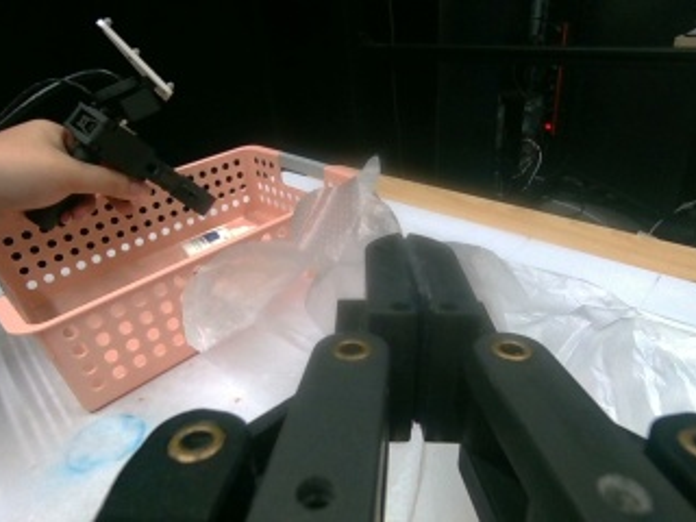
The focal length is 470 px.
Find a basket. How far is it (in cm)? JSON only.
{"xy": [81, 281], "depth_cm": 47.1}
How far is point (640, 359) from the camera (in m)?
0.30
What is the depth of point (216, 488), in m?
0.05
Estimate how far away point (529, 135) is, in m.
1.93
